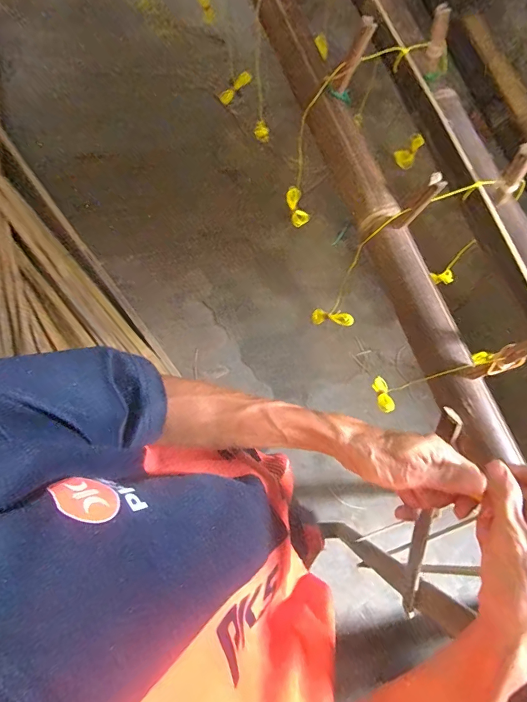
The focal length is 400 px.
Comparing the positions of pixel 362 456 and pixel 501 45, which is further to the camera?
pixel 501 45

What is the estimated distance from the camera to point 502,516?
28.2 cm

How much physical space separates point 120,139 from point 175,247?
1.329 feet

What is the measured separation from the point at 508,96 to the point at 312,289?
39.18 inches

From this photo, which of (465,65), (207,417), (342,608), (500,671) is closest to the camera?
(500,671)

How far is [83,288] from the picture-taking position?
4.503ft

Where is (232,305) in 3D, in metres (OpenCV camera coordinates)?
(-0.107, -0.157, 1.371)

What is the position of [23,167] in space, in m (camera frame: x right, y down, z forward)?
(-0.828, -0.634, 1.387)

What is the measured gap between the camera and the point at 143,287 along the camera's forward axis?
54.88 inches

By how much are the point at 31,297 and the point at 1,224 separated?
236mm

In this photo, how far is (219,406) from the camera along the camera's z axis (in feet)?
1.147

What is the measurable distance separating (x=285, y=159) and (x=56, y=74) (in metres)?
0.790

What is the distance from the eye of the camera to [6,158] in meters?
1.372

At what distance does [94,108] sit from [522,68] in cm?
145.0

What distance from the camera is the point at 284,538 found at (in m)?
0.370

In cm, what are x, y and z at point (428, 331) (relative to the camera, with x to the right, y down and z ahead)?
(17.7, -2.1, 43.2)

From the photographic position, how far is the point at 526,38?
133.5cm

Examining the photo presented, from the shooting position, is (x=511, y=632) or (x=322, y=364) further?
(x=322, y=364)

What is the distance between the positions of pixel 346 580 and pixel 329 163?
125.1 cm

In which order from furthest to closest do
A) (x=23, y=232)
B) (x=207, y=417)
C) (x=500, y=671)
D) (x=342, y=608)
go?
(x=23, y=232)
(x=342, y=608)
(x=207, y=417)
(x=500, y=671)

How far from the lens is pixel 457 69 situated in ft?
5.083

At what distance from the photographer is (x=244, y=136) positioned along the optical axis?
4.569 ft

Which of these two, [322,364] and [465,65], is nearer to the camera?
[322,364]
